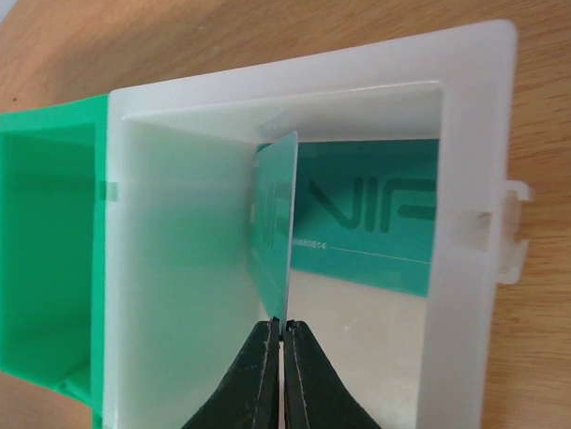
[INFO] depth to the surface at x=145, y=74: 24.3 cm.
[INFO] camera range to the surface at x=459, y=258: 6.6 cm.
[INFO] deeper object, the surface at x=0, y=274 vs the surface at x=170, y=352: The surface at x=0, y=274.
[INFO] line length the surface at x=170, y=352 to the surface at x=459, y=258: 12.0 cm.
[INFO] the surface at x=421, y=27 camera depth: 14.1 cm.
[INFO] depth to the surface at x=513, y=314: 12.8 cm.
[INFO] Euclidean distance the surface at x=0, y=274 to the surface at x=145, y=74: 14.8 cm.
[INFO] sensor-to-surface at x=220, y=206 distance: 16.1 cm.
